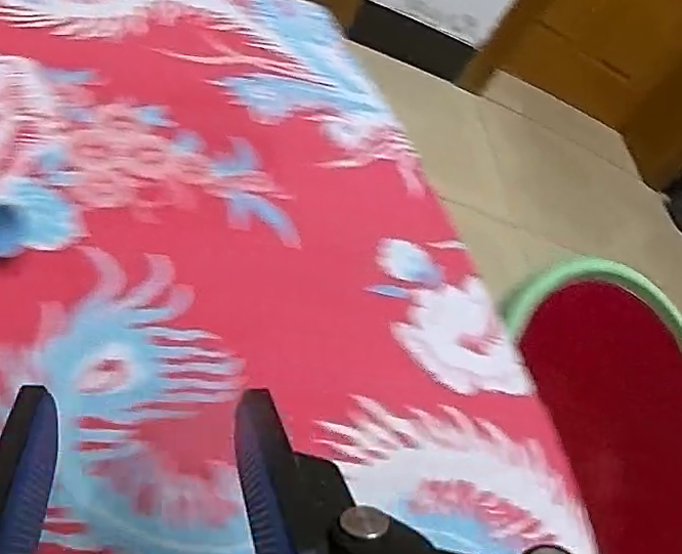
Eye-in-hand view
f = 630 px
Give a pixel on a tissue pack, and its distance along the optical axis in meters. I can't spot any tissue pack.
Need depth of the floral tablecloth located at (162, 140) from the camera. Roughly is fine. Estimated at 0.25 m.
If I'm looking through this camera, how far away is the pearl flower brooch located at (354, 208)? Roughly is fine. There isn't a pearl flower brooch in this view.
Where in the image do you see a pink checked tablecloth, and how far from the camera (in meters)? The camera can't see the pink checked tablecloth from here.
